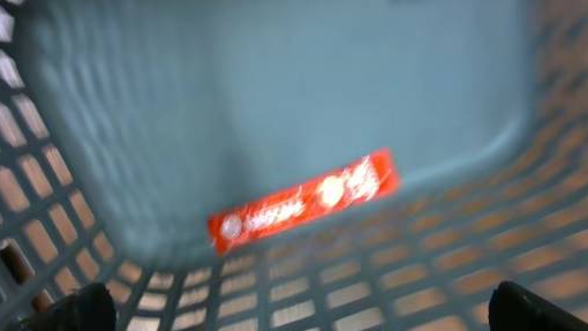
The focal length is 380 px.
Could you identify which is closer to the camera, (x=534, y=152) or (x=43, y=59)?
(x=43, y=59)

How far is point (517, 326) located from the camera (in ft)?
0.267

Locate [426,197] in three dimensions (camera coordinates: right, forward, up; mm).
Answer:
(109, 304, -27)

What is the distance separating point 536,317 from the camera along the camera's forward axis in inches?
2.93

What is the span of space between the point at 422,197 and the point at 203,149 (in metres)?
0.180

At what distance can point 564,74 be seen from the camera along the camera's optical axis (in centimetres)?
27.1

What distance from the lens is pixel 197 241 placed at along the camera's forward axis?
0.312 meters

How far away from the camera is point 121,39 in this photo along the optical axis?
0.862 ft

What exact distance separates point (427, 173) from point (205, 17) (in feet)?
0.677

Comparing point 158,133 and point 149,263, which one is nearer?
point 158,133

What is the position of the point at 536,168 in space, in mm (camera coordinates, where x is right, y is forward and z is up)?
(190, 285, -3)

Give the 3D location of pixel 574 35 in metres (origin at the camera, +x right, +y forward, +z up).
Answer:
(0.199, 0.257, 0.092)

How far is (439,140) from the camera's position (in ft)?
0.968

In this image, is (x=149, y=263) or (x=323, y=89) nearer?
(x=323, y=89)

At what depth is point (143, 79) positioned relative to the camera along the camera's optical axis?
27.1cm

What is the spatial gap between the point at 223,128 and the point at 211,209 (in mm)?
68

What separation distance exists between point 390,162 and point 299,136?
0.077 m

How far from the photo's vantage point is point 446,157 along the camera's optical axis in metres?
0.300

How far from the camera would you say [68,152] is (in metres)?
0.276

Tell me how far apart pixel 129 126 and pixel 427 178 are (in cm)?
23.5

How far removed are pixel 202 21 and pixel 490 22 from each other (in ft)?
0.689
